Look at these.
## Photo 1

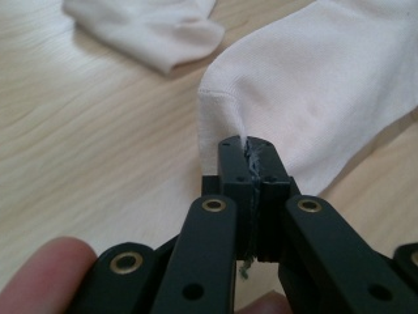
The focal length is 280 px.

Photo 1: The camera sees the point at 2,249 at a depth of 12 cm.
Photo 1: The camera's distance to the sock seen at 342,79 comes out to 14 cm.
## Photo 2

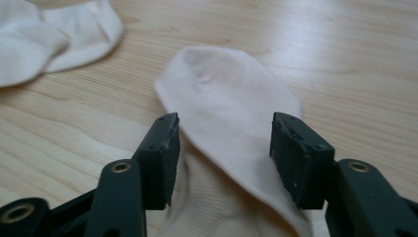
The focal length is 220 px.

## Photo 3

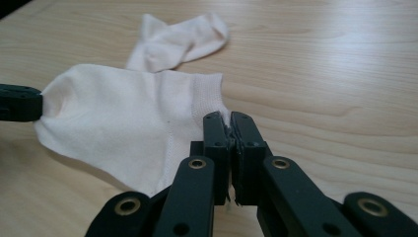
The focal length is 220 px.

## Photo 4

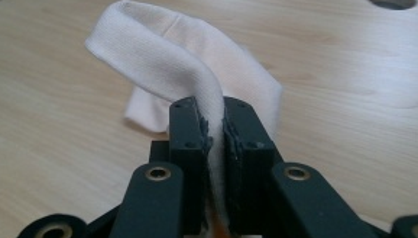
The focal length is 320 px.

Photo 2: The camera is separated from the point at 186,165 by 11 cm.
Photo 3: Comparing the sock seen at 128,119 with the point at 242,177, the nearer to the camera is the point at 242,177.
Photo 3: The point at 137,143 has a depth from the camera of 13 cm.
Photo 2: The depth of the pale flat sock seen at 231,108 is 12 cm.
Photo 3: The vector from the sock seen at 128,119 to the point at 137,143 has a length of 2 cm.
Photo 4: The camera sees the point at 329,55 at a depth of 30 cm.
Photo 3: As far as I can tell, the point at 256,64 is 21 cm from the camera.
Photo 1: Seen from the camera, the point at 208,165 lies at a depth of 13 cm.
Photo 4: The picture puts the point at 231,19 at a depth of 35 cm.
